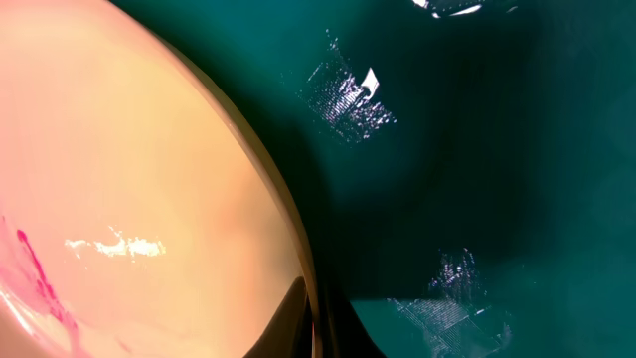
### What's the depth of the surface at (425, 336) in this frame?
Approximately 9.7 cm

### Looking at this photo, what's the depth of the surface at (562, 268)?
Approximately 7.9 cm

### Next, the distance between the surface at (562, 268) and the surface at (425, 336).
Approximately 4.2 cm

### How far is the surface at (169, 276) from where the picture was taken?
Approximately 11.6 cm

